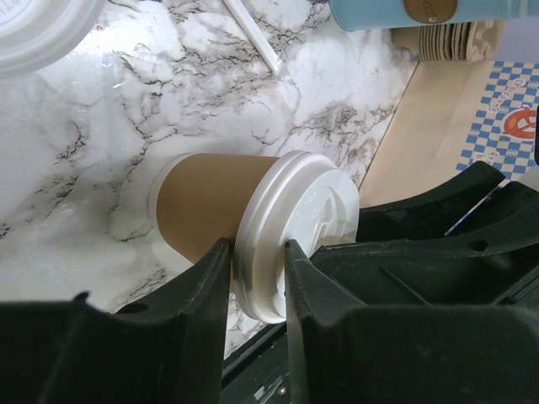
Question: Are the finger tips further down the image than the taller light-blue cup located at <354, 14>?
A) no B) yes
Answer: B) yes

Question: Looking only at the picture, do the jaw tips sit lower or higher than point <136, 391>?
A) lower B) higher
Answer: B) higher

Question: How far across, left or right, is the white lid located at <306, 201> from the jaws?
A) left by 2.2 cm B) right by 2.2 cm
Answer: B) right by 2.2 cm

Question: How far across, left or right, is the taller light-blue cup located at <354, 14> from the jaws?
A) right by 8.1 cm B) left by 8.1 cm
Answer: A) right by 8.1 cm

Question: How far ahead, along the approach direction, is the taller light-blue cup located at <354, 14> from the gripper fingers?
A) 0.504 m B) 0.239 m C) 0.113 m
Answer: B) 0.239 m

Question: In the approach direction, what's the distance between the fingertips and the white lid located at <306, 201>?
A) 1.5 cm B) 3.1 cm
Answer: A) 1.5 cm

